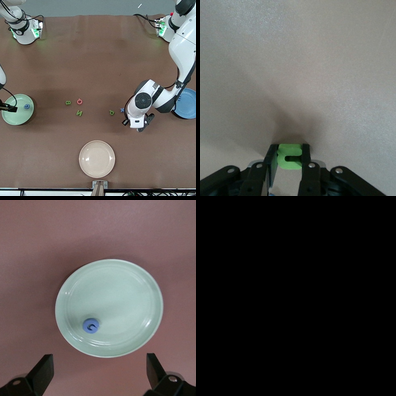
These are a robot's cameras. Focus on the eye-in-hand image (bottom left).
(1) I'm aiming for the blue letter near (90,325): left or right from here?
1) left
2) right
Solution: 1
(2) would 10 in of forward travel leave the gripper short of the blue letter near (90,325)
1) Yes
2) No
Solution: 2
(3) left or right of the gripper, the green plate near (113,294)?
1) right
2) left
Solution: 1
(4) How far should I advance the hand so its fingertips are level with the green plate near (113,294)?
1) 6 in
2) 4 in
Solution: 1
